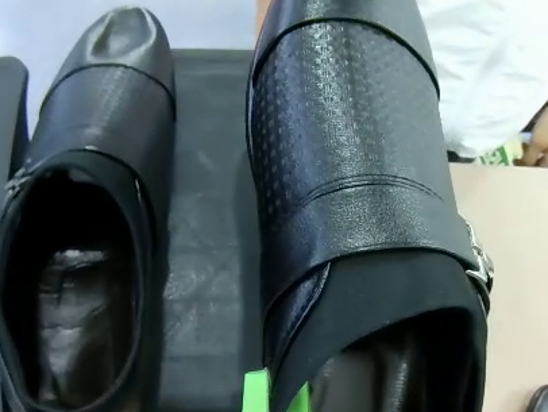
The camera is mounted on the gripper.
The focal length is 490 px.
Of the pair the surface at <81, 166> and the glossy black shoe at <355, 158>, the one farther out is the surface at <81, 166>.
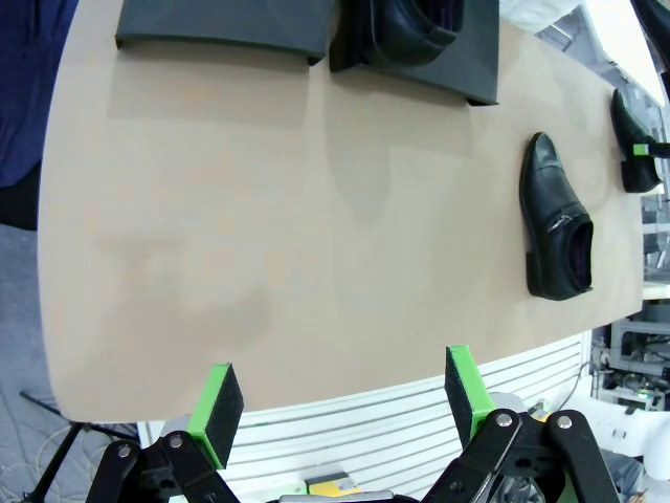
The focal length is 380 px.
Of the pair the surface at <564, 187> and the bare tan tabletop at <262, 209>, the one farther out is the surface at <564, 187>.
